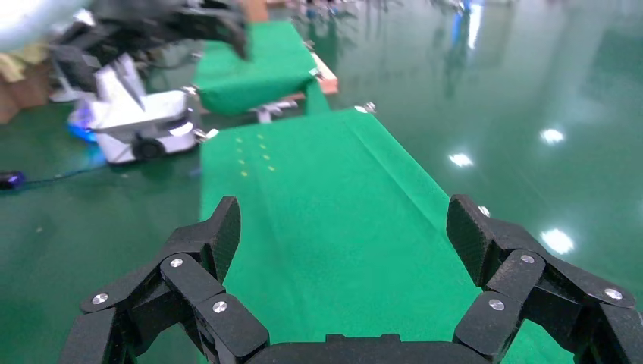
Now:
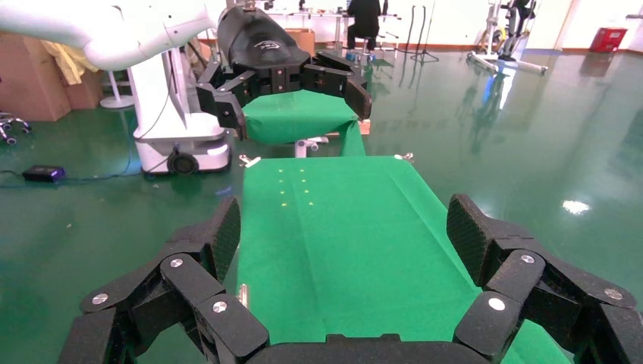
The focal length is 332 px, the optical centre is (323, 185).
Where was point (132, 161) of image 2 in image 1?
[94, 153]
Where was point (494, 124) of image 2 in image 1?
[466, 64]
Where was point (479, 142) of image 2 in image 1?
[450, 85]
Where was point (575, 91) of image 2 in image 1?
[542, 19]
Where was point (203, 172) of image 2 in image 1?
[171, 154]
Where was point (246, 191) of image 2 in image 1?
[204, 166]
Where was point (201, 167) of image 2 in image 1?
[168, 149]
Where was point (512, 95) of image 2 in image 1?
[481, 31]
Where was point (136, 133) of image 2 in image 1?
[91, 124]
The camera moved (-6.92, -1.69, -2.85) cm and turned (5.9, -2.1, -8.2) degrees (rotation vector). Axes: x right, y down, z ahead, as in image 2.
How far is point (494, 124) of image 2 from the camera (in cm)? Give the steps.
In image 1: (466, 64)
Lens distortion: small
Corrected for the turn = (466, 64) rotated by (-5.9, 2.1, 8.2) degrees = (490, 122)
Shift in x = 490 - 494 = -4 px, too small to triangulate
Depth ≈ 283.6 cm
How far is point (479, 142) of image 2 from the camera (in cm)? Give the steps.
In image 1: (450, 85)
Lens distortion: small
Corrected for the turn = (450, 85) rotated by (-5.9, 2.1, 8.2) degrees = (472, 140)
Shift in x = 472 - 479 = -7 px, too small to triangulate
Depth ≈ 254.9 cm
